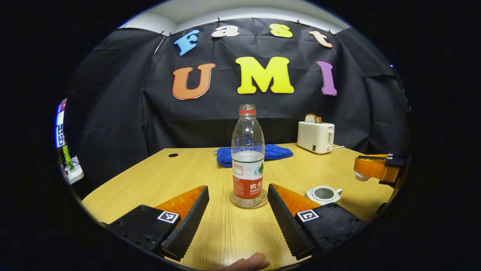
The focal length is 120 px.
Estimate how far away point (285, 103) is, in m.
0.667
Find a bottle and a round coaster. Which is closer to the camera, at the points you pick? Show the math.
Bottle: pixel (248, 147), depth ≈ 19.7 cm
Round coaster: pixel (263, 202), depth ≈ 21.9 cm
Depths: 19.7 < 21.9
Closer: bottle
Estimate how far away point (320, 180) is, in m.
0.275
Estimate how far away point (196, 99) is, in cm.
63.5
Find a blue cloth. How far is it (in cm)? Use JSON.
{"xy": [276, 153], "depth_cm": 50.1}
